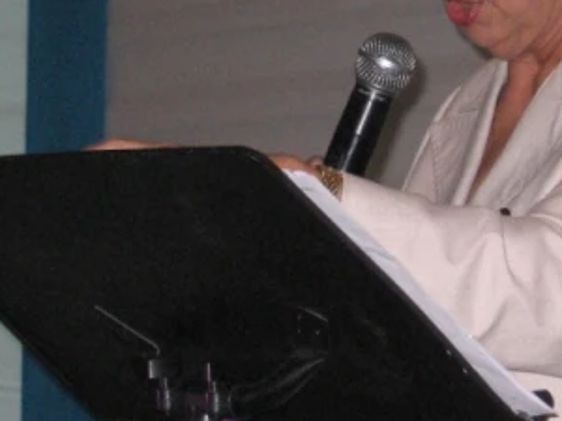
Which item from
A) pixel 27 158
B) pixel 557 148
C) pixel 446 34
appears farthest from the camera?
pixel 446 34

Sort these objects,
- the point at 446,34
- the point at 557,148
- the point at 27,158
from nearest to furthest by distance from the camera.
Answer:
the point at 27,158 → the point at 557,148 → the point at 446,34

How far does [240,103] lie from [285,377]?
1870 millimetres

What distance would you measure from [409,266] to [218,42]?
1927 millimetres

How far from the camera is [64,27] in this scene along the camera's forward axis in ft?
11.3

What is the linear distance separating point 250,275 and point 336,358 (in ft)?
0.35

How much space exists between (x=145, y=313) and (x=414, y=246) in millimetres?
216

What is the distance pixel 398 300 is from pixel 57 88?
2364 mm

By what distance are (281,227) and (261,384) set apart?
234 mm

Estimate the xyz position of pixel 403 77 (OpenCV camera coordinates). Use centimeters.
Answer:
(11, -12, 160)

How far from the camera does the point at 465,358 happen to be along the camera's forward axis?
47.1 inches

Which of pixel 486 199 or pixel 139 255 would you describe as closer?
pixel 139 255

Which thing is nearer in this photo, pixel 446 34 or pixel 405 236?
pixel 405 236

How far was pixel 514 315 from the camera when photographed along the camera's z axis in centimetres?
136

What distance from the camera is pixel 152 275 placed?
1.28m

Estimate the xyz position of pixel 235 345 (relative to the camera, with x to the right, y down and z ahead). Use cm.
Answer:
(-4, 10, 134)

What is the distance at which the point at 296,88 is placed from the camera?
121 inches

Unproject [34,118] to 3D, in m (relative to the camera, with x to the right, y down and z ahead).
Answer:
(-0.49, -0.19, 3.49)

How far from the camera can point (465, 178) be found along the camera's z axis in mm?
1881

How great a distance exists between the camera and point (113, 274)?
131cm

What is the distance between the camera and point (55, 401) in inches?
134

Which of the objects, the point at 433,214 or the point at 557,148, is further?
the point at 557,148

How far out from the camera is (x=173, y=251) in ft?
4.04
